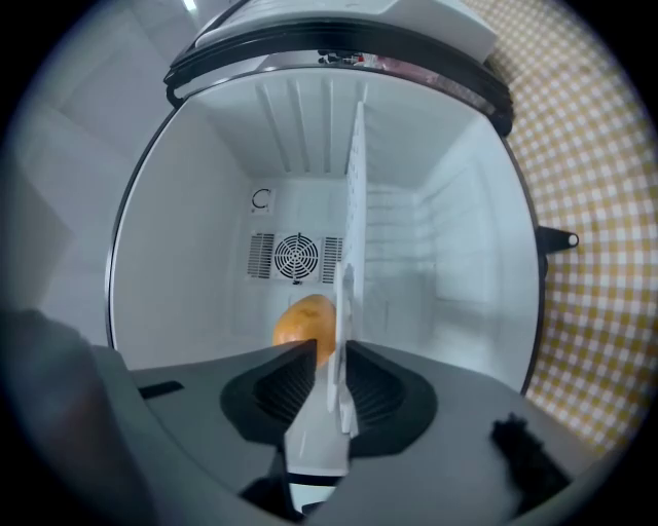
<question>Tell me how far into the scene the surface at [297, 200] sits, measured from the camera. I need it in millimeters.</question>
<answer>Around 291 millimeters.</answer>
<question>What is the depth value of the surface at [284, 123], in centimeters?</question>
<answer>Around 17.3 centimeters.</answer>
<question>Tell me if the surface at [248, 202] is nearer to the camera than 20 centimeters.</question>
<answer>No.</answer>
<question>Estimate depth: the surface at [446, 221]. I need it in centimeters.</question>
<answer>Around 22.1 centimeters.</answer>
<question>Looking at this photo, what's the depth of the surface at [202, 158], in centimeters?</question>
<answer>Around 15.7 centimeters.</answer>
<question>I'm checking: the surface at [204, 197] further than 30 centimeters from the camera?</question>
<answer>No.</answer>
